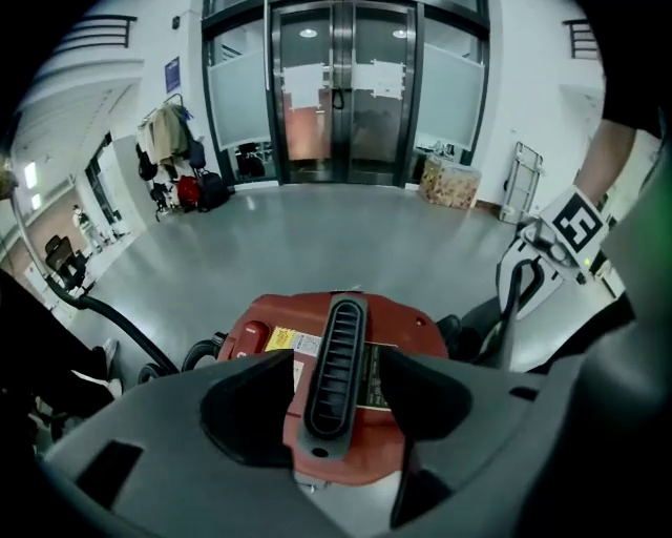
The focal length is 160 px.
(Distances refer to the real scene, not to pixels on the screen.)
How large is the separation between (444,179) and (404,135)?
75.8cm

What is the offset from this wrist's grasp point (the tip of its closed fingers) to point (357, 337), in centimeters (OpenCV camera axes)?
(0.6, 0.1, 1.0)

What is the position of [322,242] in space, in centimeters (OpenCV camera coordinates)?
(-11.0, -18.7, 105.0)

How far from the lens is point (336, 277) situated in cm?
82.6

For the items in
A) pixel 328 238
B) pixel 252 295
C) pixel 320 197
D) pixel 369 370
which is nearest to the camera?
pixel 369 370

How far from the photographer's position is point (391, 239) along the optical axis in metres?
1.090

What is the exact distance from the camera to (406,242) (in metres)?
1.069

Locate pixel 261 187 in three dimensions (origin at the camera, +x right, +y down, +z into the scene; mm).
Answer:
(-1122, -1200, 2020)

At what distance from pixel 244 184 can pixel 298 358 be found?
2676mm

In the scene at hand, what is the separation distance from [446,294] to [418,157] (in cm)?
191.8

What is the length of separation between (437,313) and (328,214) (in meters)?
1.116

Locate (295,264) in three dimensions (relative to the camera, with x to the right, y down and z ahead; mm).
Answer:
(-252, -33, 896)

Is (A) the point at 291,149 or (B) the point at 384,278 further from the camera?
(A) the point at 291,149

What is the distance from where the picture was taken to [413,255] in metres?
0.967

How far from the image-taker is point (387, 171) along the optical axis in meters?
1.886

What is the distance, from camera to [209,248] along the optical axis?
1.025 metres

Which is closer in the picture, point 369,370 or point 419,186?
point 369,370

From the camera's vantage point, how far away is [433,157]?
1.431 metres

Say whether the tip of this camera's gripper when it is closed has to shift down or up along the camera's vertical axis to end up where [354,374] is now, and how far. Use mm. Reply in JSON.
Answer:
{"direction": "down", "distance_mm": 21}

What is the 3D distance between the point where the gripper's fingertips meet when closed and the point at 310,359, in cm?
6.0

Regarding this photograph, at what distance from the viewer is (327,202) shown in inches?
60.99

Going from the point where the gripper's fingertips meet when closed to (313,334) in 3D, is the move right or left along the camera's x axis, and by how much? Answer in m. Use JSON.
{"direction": "left", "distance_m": 0.036}

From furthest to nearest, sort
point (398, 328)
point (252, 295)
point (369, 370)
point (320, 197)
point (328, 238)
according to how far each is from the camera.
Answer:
point (320, 197) > point (328, 238) > point (252, 295) > point (398, 328) > point (369, 370)

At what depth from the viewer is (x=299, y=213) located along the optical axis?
1.366 meters

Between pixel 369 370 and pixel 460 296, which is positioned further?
pixel 460 296

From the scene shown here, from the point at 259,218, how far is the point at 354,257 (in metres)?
0.997

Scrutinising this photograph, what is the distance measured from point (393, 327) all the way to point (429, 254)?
99.4cm
